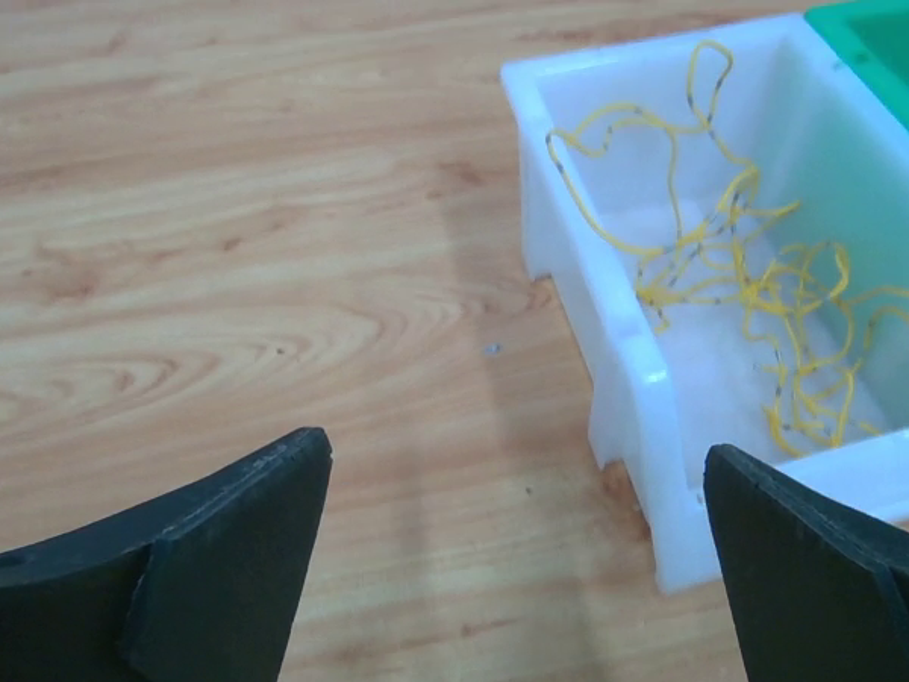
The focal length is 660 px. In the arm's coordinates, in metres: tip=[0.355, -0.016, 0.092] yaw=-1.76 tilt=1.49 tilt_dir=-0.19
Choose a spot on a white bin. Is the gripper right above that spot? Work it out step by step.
White bin: at (624, 379)
Going straight down, the gripper lands at: (531, 569)
Error right in the picture ≈ 0.027 m
Error up in the picture ≈ 0.024 m
Picture right, in the arm's axes = (cos(yaw), sin(yaw)) = (cos(-1.76), sin(-1.76)) = (-0.188, -0.982)
Picture up, in the arm's axes = (-sin(yaw), cos(yaw)) = (0.982, -0.188)
Move = error right × picture right + error up × picture up = 0.027 × (-0.188, -0.982) + 0.024 × (0.982, -0.188) = (0.018, -0.031) m
Target = tip + move = (0.355, -0.016) + (0.018, -0.031) = (0.373, -0.047) m
Length of the move = √(0.018² + (-0.031)²) = 0.036 m
Lined up (within 0.02 m)? 0.036 ≥ 0.02, so no
